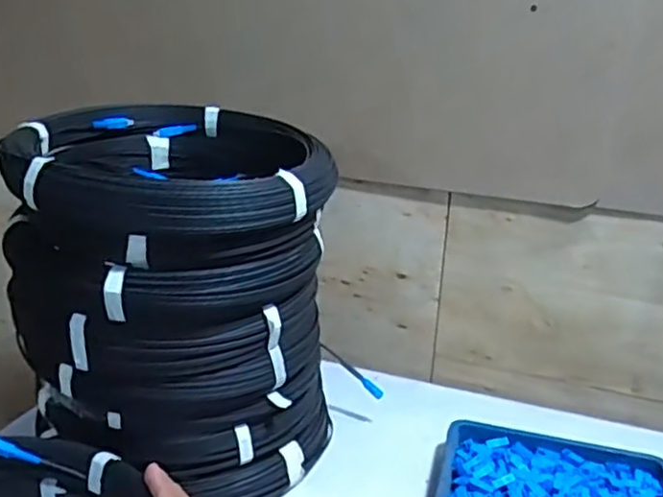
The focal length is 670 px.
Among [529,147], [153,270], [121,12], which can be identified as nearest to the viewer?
[153,270]

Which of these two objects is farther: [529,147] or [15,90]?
[15,90]

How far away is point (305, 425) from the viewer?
2.382 feet

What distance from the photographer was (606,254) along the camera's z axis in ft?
2.944

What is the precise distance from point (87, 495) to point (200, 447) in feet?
0.370

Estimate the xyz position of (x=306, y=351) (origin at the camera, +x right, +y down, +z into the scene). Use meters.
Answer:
(-0.026, 0.109, 0.715)

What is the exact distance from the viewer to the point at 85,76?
106.5cm

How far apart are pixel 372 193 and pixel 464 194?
0.449 feet

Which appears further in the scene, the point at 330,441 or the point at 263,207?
the point at 330,441

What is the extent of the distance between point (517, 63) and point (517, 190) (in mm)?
167

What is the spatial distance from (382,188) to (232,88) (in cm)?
27.1

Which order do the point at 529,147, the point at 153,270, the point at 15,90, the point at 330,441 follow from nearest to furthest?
the point at 153,270, the point at 330,441, the point at 529,147, the point at 15,90

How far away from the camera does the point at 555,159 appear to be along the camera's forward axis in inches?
34.42

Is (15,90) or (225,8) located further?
(15,90)

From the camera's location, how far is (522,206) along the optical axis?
0.909 metres

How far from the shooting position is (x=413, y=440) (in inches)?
31.39

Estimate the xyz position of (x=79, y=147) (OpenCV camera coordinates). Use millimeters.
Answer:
(-270, -109, 734)

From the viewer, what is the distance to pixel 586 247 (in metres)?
0.907

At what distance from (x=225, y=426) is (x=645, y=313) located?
59.7 cm

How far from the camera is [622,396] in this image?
95.5 centimetres

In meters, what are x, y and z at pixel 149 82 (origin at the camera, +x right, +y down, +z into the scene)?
(-0.278, -0.254, 1.040)

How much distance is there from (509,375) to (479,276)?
0.553 ft

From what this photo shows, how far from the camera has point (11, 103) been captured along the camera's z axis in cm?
115.7
